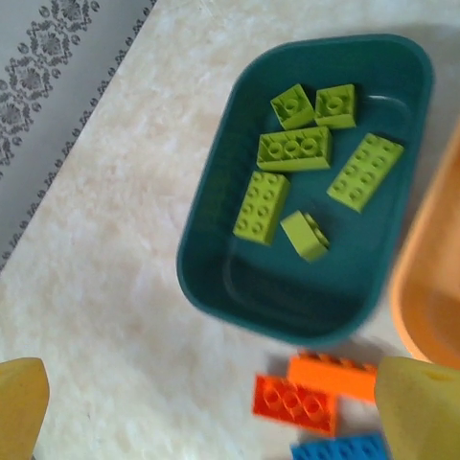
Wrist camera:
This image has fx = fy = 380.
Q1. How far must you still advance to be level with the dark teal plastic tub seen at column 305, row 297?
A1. 7.8in

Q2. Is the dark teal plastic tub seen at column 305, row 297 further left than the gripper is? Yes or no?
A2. no

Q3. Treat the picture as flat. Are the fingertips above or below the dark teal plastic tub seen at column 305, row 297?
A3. below

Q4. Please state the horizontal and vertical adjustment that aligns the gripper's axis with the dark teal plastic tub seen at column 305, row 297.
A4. 3.2in to the right; 4.6in down

